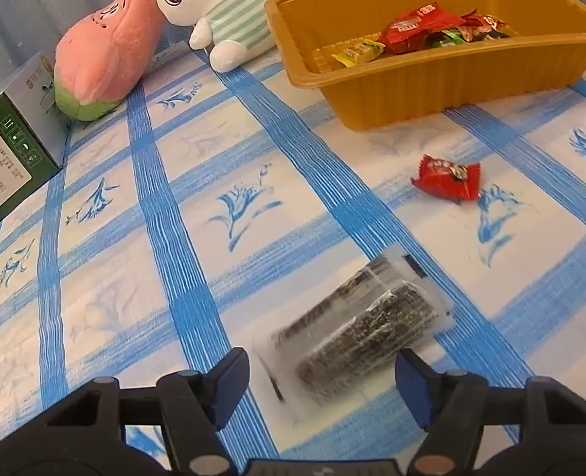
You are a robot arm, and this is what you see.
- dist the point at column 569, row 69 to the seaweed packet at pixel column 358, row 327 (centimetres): 26.7
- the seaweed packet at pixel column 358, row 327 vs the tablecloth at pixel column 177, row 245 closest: seaweed packet
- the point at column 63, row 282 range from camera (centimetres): 27.3
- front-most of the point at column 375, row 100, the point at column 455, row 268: point at column 455, row 268
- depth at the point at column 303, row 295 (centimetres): 20.4
